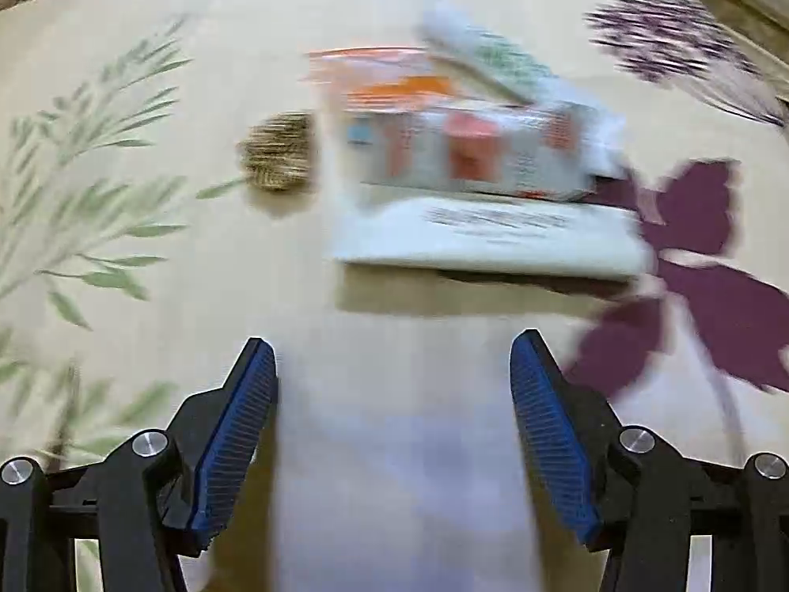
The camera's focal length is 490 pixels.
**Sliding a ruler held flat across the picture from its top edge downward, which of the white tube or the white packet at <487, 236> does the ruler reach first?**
the white tube

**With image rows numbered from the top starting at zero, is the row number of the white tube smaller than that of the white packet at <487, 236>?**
yes

